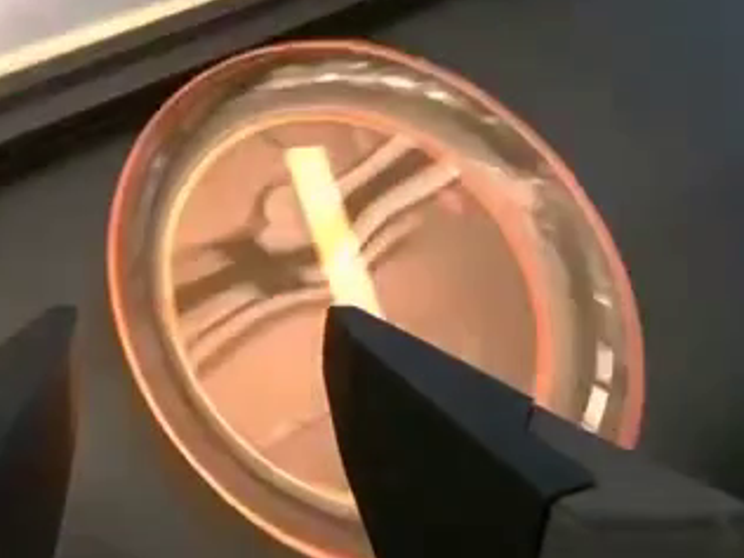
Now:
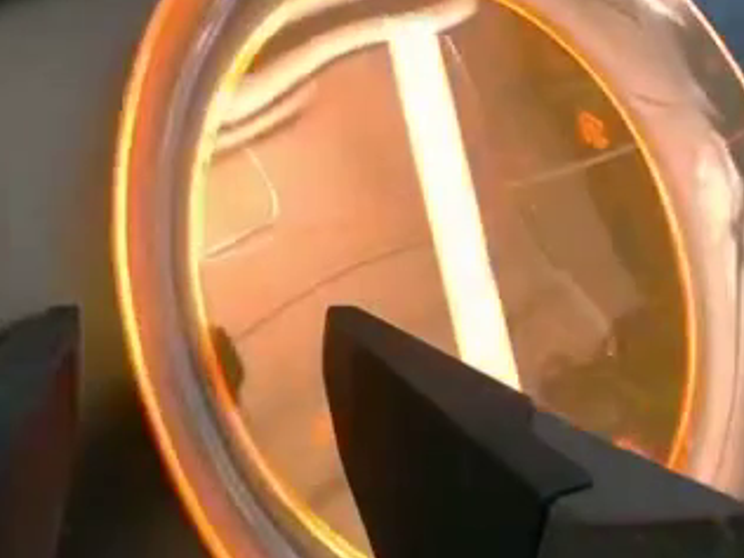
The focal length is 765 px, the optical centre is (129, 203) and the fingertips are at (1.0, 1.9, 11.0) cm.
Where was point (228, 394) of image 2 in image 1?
[198, 384]
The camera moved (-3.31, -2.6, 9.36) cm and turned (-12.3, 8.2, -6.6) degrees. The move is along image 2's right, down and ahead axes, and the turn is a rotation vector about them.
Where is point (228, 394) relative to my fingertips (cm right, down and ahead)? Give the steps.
Same point in image 1: (198, 384)
Lens distortion: small
Corrected for the turn = (198, 384) rotated by (12.3, -8.2, 6.6) degrees = (76, 217)
Disparity in y = 217 − 394 = -177 px
Pixels from centre = 217 − 203 = 14 px
Depth = (focal length × move down − pixels from centre × move ahead) / disparity = (765 × (-2.6) − 14 × 9.36) / (-177) = (-1989 − 131.04) / (-177) = -2120.04 / (-177) = 12.0 cm
Right of the camera = (x − centre x) × depth / focal length = (228 − 129) × 12.0 / 765 = 1.6 cm
Down from the camera = (y − centre y) × depth / focal length = (394 − 203) × 12.0 / 765 = 3.0 cm
Offset = (right, down, depth) − fingertips = (1.6, 3.0, 12.0) − (1.0, 1.9, 11.0) = (0.6, 1.1, 1.0) cm
Would closing now pinch that exact spot? maybe
